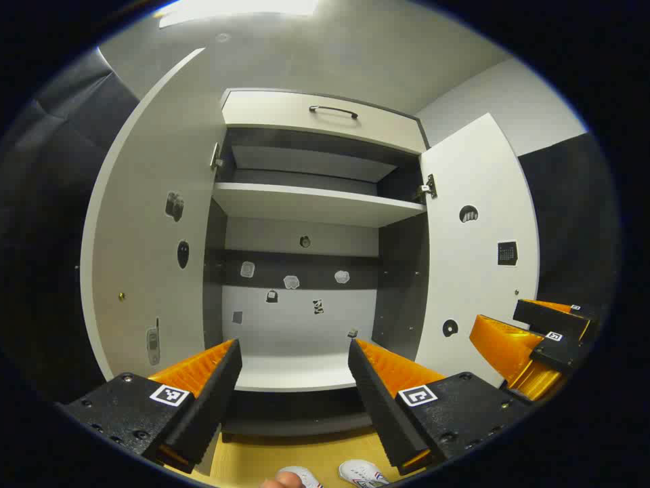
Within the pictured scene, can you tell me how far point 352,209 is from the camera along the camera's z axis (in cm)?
48.6

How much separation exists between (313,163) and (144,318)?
569 mm

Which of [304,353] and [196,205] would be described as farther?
[304,353]

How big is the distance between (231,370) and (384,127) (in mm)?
585

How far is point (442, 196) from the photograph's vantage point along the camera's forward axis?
38.7 cm

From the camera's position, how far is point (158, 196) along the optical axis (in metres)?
0.159

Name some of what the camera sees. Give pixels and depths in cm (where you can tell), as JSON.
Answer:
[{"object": "drawer", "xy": [323, 115], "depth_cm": 42.8}, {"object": "bottom shelf", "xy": [296, 371]}, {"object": "yellow floor", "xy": [269, 461]}]

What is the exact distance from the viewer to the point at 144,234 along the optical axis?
0.462ft

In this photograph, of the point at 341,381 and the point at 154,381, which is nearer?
the point at 154,381

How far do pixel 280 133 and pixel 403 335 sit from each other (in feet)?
1.991

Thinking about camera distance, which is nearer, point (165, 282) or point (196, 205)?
point (165, 282)

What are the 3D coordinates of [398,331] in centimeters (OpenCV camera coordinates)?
(19.1, 24.4, 48.3)

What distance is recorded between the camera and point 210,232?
0.391m

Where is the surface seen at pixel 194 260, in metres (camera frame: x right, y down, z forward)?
(-0.194, 0.028, 0.281)

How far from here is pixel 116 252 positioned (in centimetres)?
10.0

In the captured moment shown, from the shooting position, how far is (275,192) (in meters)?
0.391

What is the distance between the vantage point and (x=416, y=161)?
1.561 feet

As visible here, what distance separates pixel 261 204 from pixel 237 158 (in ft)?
0.713
